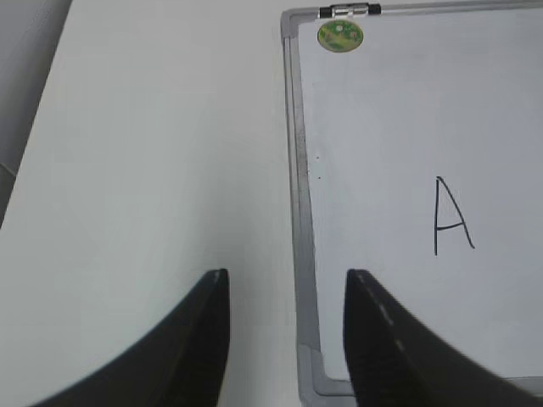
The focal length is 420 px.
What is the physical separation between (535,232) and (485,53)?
0.716ft

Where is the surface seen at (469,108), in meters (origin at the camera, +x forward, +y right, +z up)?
(0.445, 0.209, 0.085)

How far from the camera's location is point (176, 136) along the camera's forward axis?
45.3cm

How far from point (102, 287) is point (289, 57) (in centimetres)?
32.3

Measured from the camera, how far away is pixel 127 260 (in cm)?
39.2

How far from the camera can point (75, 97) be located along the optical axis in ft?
1.60

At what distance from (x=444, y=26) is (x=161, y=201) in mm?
388

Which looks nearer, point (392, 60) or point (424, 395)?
point (424, 395)

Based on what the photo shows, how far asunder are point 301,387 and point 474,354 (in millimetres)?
141

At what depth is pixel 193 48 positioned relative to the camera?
0.51 m

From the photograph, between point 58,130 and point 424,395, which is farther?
point 58,130

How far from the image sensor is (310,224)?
39.5 cm

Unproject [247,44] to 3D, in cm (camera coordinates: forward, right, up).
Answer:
(51.1, -3.0, 17.7)

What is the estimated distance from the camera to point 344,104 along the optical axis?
0.46 metres

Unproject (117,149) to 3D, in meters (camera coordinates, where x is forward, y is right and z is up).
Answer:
(0.450, -0.166, 0.043)

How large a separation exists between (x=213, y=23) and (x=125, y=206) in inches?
10.42

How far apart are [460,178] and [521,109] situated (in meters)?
0.11

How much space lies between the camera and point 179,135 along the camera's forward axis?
1.491 feet

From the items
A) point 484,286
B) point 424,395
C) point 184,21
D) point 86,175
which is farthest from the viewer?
point 184,21

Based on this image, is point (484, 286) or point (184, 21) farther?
point (184, 21)

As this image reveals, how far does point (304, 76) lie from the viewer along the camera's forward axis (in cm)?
48.0

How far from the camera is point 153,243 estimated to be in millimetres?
398

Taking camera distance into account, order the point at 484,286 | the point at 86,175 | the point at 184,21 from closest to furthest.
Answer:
1. the point at 484,286
2. the point at 86,175
3. the point at 184,21
